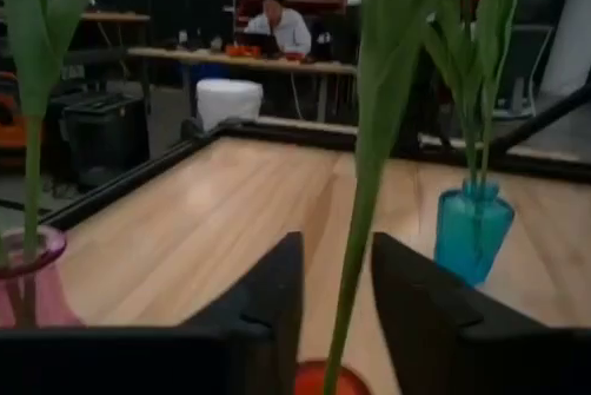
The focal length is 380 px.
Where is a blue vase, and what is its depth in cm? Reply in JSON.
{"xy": [476, 214], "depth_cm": 35.2}
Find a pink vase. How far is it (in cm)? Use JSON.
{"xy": [24, 283], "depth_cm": 15.0}
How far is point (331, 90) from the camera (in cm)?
300.4
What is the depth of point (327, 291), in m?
0.361
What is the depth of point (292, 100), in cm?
312.6
